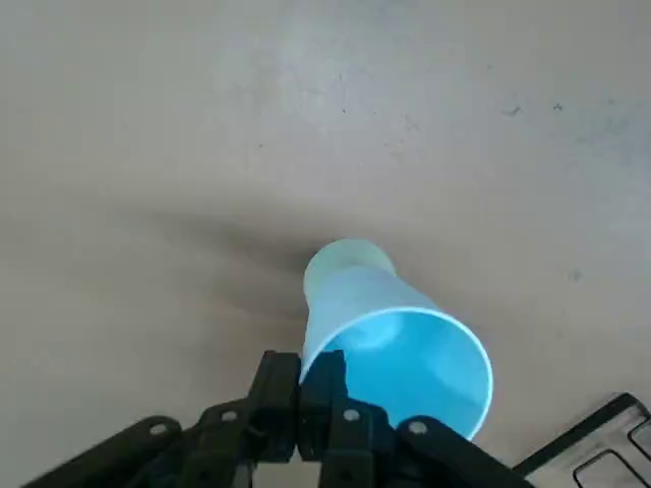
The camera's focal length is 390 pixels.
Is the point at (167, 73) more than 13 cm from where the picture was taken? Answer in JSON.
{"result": true}
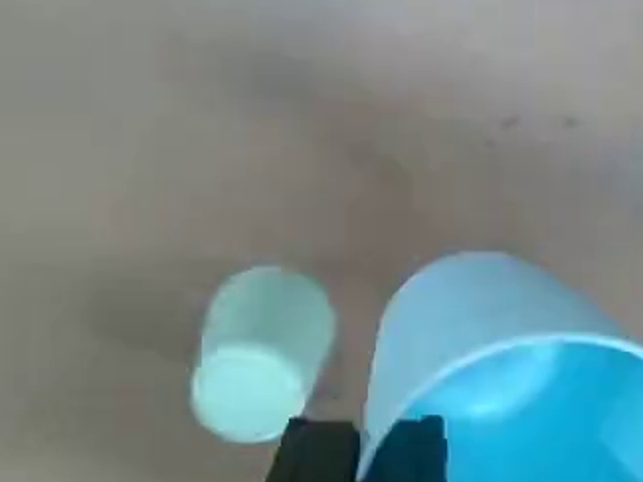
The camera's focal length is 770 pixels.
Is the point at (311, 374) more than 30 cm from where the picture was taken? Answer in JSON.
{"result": true}
